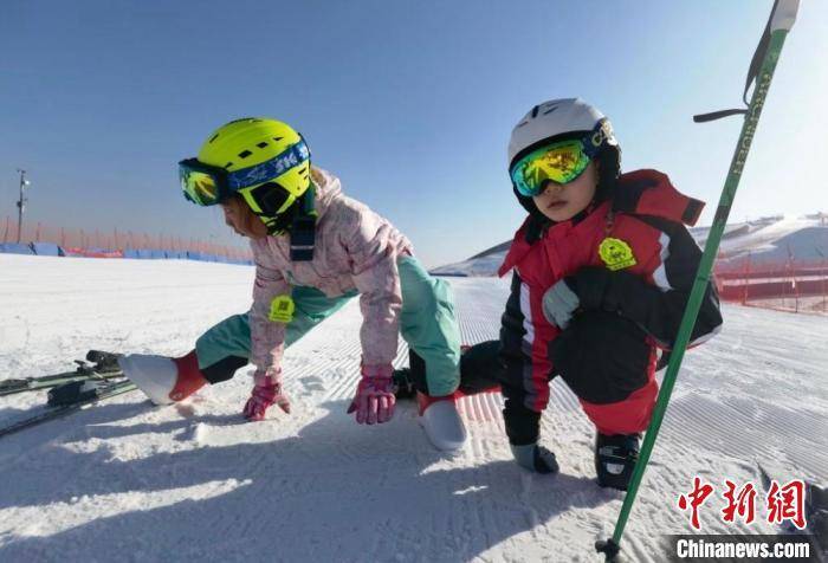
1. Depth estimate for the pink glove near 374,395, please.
111.0cm from the camera.
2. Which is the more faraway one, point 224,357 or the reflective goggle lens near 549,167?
Point 224,357, I'd say.
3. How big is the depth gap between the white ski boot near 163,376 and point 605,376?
About 28.6cm.
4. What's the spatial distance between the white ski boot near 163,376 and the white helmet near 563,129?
Roughly 113.1cm in a straight line.
